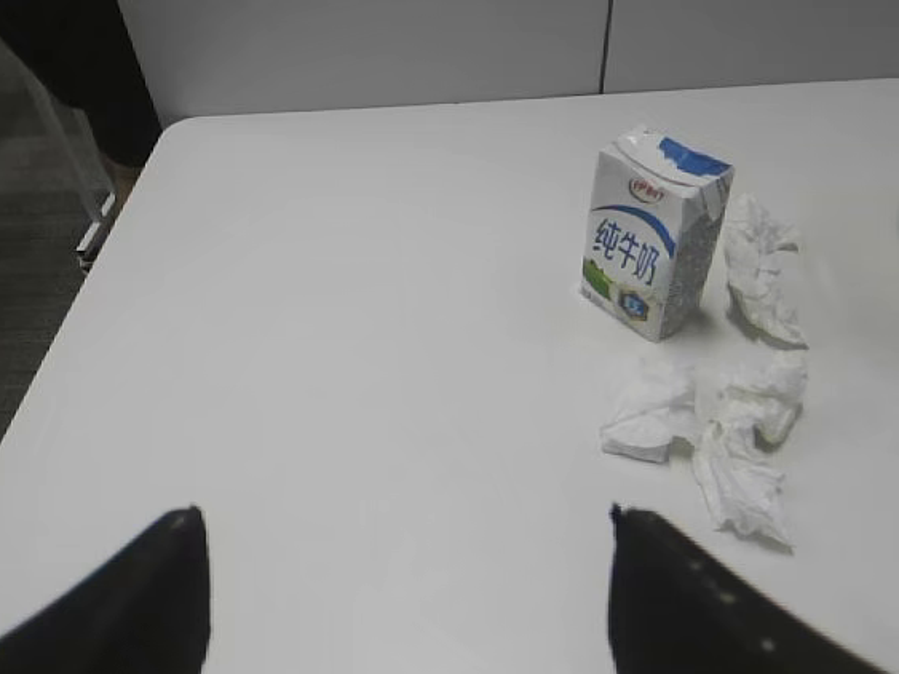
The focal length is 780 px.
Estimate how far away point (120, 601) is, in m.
0.090
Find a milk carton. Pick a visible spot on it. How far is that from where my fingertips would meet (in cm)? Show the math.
Where the fingertips would meet: at (403, 564), depth ≈ 12.0 cm
Milk carton: at (652, 238), depth ≈ 45.0 cm
Forward = object depth - fingertip depth = 45.0 - 12.0 = 33.0 cm
Right of the fingertips ≈ 14.8 cm
Down from the fingertips ≈ -9.9 cm
Straight-line distance = √(forward² + right² + down²) = √(33.0² + 14.8² + (-9.9)²) = 37.5 cm
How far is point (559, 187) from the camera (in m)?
0.590
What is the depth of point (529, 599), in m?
0.375
